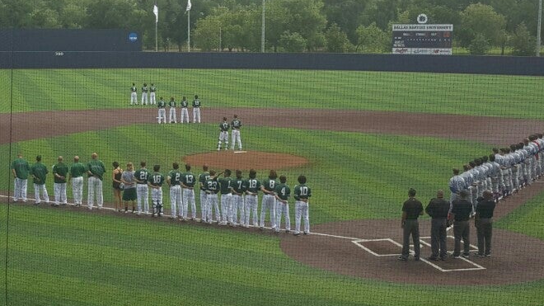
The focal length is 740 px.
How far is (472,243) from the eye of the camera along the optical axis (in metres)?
15.2

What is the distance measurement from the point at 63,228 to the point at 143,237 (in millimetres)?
1908

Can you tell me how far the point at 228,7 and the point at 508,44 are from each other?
1470 cm

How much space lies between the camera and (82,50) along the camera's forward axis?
51.4 metres

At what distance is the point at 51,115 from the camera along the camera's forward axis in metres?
34.5

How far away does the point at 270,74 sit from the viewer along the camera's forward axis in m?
51.6

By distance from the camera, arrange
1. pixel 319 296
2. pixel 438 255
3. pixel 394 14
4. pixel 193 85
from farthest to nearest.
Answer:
pixel 193 85 > pixel 394 14 > pixel 438 255 > pixel 319 296

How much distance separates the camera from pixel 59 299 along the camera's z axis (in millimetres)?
11082

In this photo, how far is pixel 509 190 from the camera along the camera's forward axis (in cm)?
1913

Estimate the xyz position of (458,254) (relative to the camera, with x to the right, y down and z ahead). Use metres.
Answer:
(3.45, 1.87, 13.99)

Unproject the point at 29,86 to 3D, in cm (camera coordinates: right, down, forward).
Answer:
(-1511, -415, 4540)

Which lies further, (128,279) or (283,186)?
(283,186)

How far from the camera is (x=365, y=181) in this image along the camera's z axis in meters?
20.7

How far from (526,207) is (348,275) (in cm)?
729

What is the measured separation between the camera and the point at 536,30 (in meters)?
37.4

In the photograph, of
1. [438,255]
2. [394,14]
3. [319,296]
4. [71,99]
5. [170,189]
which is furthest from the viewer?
[71,99]

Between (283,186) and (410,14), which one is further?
(410,14)

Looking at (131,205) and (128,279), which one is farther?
(131,205)

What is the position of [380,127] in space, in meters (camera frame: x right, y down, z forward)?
(4.68, -1.11, 32.30)

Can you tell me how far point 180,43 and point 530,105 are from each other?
23.1 m

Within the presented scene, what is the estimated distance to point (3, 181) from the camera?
2042 centimetres

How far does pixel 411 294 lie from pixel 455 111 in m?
27.7

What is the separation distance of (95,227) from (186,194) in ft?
6.89
